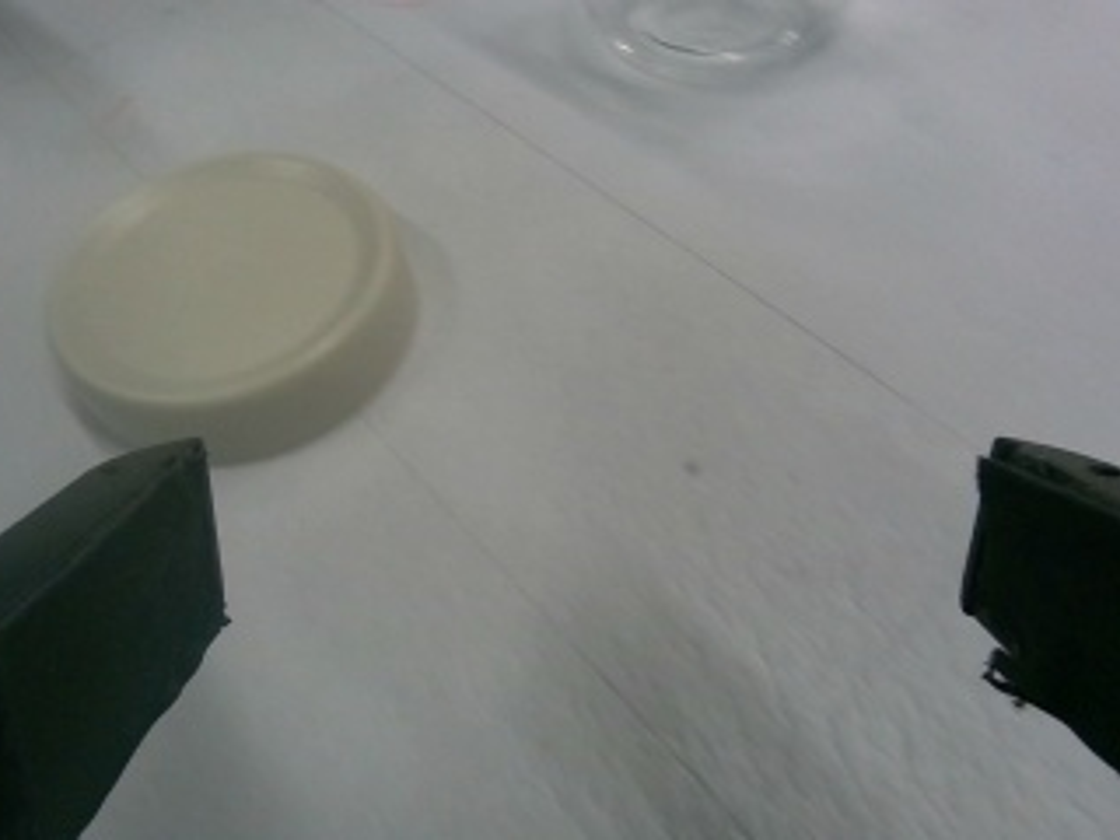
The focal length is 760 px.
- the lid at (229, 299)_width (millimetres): 76
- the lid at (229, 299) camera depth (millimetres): 171
